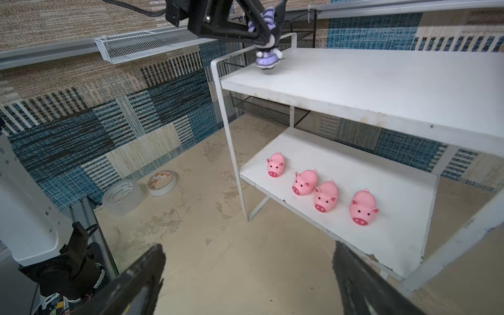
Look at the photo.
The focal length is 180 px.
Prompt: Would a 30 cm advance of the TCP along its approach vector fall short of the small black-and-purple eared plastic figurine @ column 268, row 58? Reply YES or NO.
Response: NO

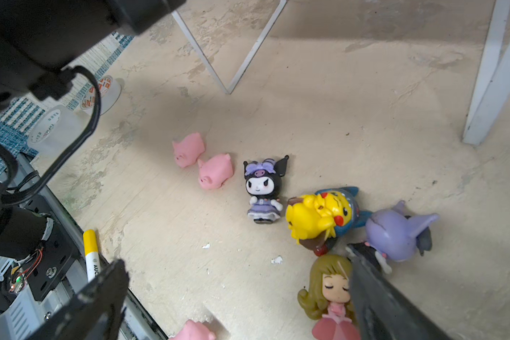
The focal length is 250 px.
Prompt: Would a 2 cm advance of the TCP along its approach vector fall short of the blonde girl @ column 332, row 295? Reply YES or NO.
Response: YES

